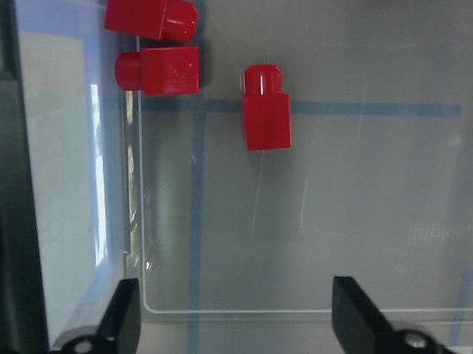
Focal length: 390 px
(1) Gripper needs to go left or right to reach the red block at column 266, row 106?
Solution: To bring the tool in line with the red block at column 266, row 106, nudge it right.
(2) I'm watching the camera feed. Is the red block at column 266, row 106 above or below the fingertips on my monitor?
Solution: The red block at column 266, row 106 appears above the fingertips in the 2D image.
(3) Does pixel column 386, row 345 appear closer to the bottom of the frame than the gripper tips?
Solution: Yes.
